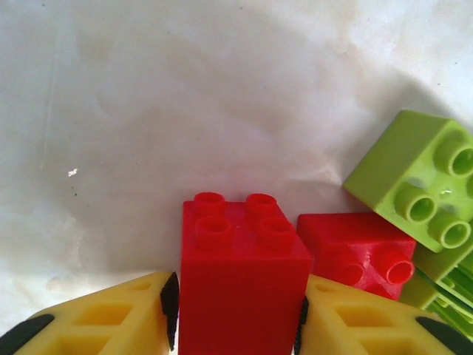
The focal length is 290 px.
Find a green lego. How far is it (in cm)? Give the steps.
Position in the image: (414, 179)
Endpoints: (395, 224), (466, 130)
Span in pixels = √((466 − 395)² + (224 − 130)²) = 118 px
Real span ≈ 3.1 cm
Distance from the camera = focal length × real span / span in pixels = 290 × 3.1 / 118 = 7.6 cm
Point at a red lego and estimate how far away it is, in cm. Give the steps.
Position in the image: (247, 264)
Endpoints: (181, 273), (307, 277)
Span in pixels = √((307 − 181)² + (277 − 273)²) = 126 px
Real span ≈ 3.0 cm
Distance from the camera = focal length × real span / span in pixels = 290 × 3.0 / 126 = 6.9 cm
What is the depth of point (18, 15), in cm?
7.0
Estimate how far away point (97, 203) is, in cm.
8.9
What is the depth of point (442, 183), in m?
0.082
